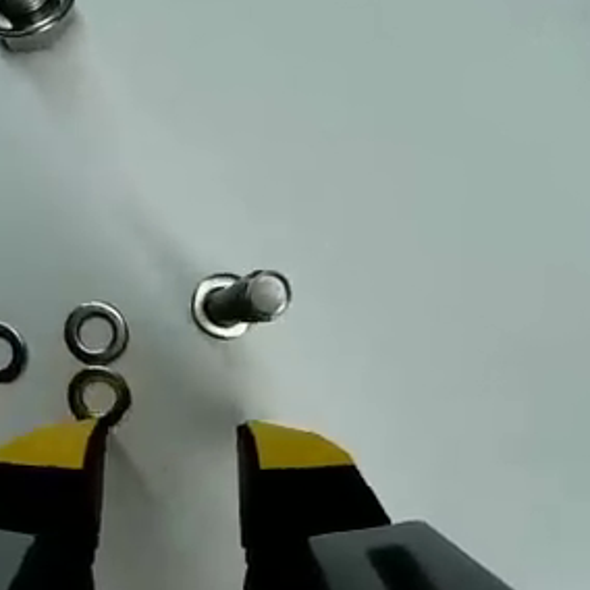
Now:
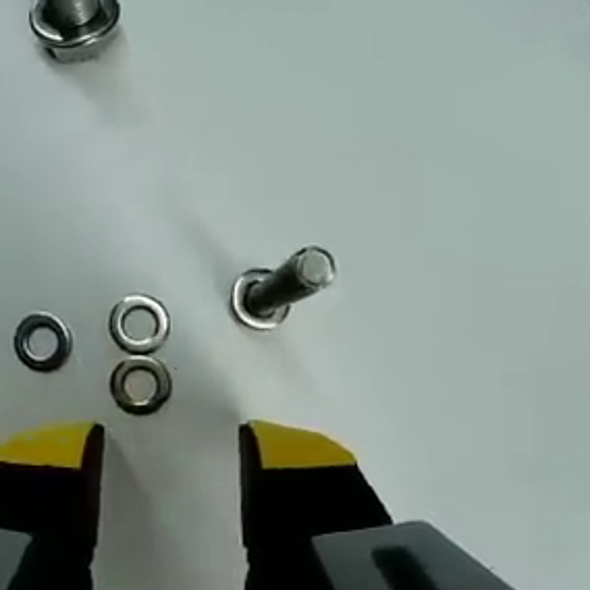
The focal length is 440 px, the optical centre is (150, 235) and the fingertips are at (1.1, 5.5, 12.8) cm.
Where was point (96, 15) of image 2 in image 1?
[48, 0]
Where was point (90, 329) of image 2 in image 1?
[45, 338]
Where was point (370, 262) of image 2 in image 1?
[345, 261]
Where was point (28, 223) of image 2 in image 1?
out of view
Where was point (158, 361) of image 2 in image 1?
[116, 371]
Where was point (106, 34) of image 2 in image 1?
[61, 20]
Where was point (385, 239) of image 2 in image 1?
[362, 236]
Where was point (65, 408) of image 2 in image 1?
[24, 418]
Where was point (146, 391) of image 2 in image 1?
[105, 401]
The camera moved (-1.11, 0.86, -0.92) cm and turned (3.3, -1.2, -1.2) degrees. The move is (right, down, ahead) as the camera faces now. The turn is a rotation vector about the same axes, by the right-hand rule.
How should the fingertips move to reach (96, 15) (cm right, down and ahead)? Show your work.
Match in image 1: (48, 0)
Lens distortion: too large to triangulate
Depth by eye ≈ 15.6 cm
Right of the camera ≈ -2.1 cm
Down from the camera ≈ -8.6 cm
Offset = (right, down, depth) - fingertips = (-2.1, -8.6, 15.6) - (1.1, 5.5, 12.8) = (-3.2, -14.1, 2.8) cm
Is that point where the fingertips would close? no
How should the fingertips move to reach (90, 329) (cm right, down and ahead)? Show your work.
Match in image 1: (45, 338)
Lens distortion: small
With the camera's turn undone = (45, 338) rotated by (-3.3, 1.2, 1.2) degrees = (51, 362)
Parallax in x = 51 - 90 = -39 px
Pixels from centre = 51 - 150 = -99 px
Depth = (focal length * move right - pixels from centre * move ahead) / parallax = (440 * (-1.11) - (-99) * (-0.92)) / (-39) = (-488.4 - 91.08) / (-39) = -579.48 / (-39) = 14.9 cm
Right of the camera = (x - centre x) * depth / focal length = (90 - 150) * 14.9 / 440 = -2.0 cm
Down from the camera = (y - centre y) * depth / focal length = (329 - 235) * 14.9 / 440 = 3.2 cm
Offset = (right, down, depth) - fingertips = (-2.0, 3.2, 14.9) - (1.1, 5.5, 12.8) = (-3.1, -2.3, 2.1) cm
Is that point where the fingertips would close? no
